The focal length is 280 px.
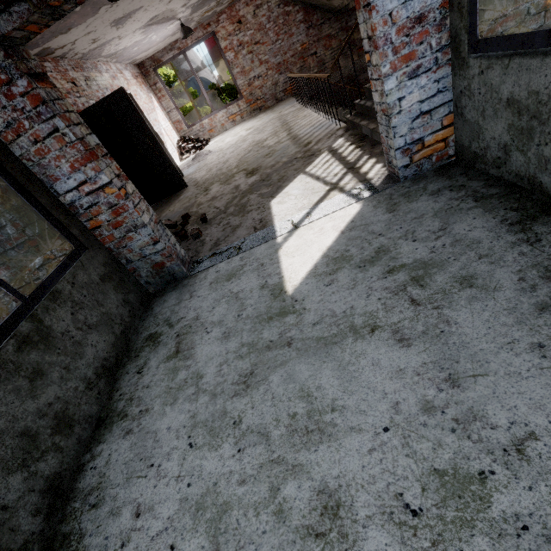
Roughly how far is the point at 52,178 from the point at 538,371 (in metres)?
3.48

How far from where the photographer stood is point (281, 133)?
655 cm

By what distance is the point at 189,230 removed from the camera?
4.21 meters

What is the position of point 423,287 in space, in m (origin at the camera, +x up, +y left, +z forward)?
(-0.07, -0.90, 1.68)

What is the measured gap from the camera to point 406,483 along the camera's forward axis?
3.46 feet

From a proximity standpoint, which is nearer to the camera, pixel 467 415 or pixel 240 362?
pixel 467 415

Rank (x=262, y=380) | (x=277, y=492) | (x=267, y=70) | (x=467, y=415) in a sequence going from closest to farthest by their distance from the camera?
(x=467, y=415) < (x=277, y=492) < (x=262, y=380) < (x=267, y=70)

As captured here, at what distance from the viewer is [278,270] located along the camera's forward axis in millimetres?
2451

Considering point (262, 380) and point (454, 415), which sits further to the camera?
point (262, 380)

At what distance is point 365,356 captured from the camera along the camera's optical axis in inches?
59.2

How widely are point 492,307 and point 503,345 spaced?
0.23 m

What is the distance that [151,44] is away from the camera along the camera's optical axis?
8.49 m

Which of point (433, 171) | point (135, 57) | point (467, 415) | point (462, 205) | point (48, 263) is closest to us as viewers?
point (467, 415)

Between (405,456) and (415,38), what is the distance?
269 centimetres

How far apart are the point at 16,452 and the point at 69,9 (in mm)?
2916

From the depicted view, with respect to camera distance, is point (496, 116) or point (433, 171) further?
point (433, 171)

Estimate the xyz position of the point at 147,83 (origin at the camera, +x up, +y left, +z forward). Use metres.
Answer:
(7.08, 4.72, 10.18)

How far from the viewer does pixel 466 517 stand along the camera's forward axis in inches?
36.5

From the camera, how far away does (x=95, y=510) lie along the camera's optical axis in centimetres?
151

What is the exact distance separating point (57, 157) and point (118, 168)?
1.51ft

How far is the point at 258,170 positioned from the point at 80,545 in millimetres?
4927

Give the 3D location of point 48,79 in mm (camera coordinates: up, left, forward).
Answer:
(1555, 1801, 2188)

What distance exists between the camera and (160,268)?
300 centimetres
